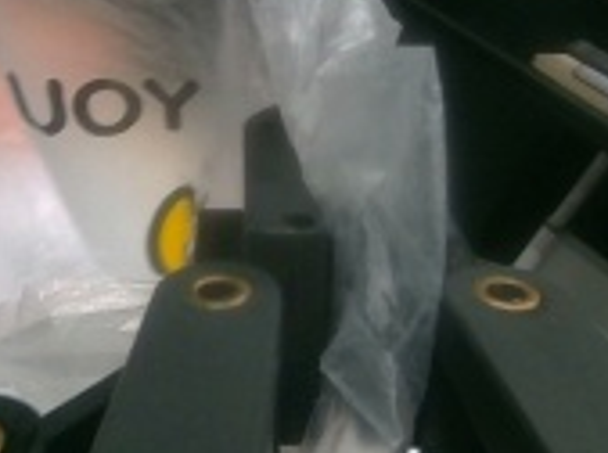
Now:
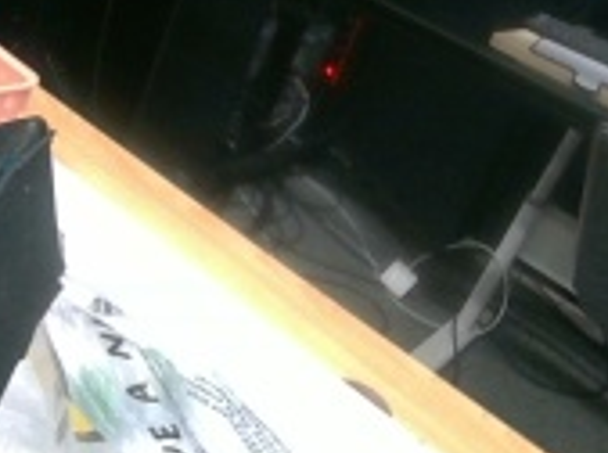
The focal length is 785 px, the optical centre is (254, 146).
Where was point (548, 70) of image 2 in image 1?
[590, 97]
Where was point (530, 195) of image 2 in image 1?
[549, 219]
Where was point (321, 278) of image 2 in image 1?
hidden
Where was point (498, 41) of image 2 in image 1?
[540, 62]
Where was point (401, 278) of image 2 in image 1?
hidden
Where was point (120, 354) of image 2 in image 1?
hidden
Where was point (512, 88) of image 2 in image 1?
[555, 110]
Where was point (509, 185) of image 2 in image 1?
[528, 207]
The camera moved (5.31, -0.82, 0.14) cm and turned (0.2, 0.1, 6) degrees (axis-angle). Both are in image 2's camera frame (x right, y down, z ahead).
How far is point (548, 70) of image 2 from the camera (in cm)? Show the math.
Same point in image 1: (590, 97)
Lens distortion: small
Without the rotation = (590, 97) rotated by (-0.2, -0.1, -6) degrees = (581, 65)
Disparity in x = 581 − 548 = 33 px
Pixels from centre = 581 − 254 = 327 px
Depth = (focal length × move right − pixels from centre × move ahead) / disparity = (785 × 5.31 − 327 × 0.14) / 33 = (4168.35 − 45.78) / 33 = 4122.57 / 33 = 124.9 cm
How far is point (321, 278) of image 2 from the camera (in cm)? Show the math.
Same point in image 1: hidden, so can't triangulate
Depth ≈ 184.8 cm
